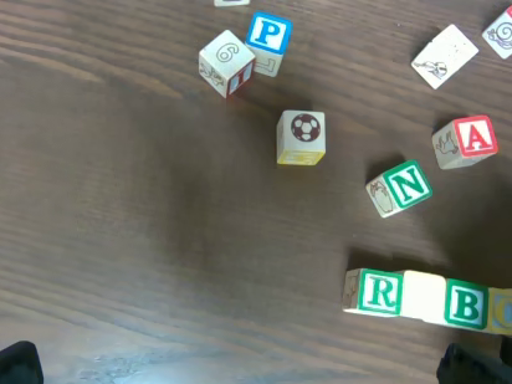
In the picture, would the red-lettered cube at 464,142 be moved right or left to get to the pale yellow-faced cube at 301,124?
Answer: left
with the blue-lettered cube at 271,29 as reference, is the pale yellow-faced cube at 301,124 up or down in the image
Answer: down
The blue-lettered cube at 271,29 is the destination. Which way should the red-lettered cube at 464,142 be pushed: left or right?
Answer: left
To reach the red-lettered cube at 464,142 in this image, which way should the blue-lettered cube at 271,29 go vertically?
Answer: down
